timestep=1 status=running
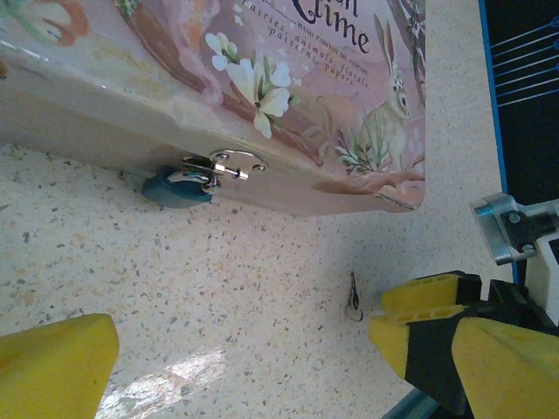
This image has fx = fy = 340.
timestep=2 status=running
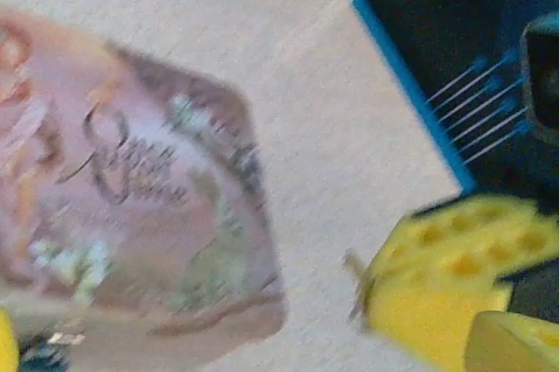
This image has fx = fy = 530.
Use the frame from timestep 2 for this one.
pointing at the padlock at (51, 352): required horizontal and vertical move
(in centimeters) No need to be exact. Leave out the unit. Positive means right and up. [-9, -13]
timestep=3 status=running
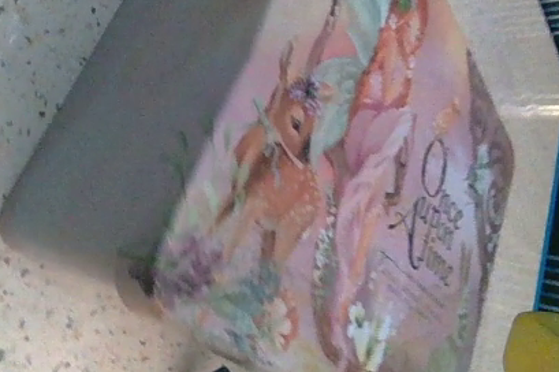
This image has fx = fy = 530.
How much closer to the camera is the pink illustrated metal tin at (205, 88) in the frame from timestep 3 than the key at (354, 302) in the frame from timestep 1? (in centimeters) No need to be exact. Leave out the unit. 13
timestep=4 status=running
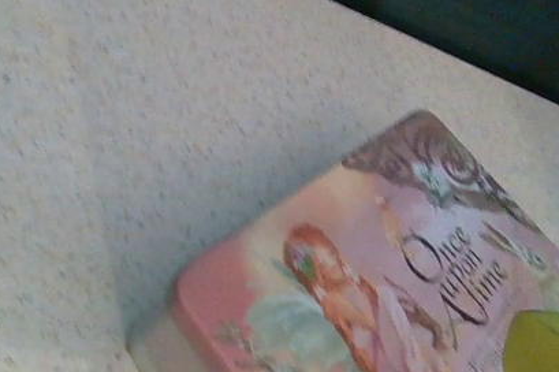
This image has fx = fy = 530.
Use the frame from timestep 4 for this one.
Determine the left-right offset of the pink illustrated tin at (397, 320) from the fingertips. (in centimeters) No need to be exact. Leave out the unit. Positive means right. 8
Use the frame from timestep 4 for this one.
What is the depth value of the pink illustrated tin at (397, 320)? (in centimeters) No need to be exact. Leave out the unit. 26
